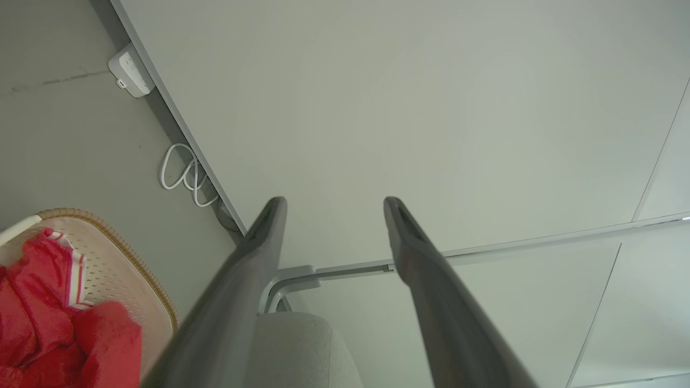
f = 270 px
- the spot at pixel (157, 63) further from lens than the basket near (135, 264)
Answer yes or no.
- Yes
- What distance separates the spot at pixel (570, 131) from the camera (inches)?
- About 24.5 inches from the camera.
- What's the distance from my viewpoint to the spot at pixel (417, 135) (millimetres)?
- 647 millimetres, roughly.
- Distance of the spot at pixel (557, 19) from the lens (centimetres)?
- I'd say 50.1 centimetres.
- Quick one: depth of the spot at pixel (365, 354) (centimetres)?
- Around 122.6 centimetres.
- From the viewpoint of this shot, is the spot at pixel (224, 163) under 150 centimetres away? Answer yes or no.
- Yes
